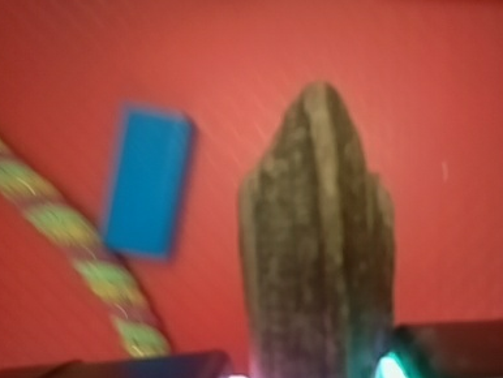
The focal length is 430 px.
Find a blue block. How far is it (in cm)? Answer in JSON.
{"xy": [157, 145], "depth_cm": 18.2}
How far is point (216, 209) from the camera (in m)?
0.197
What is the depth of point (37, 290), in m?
0.194
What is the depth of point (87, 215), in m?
0.194
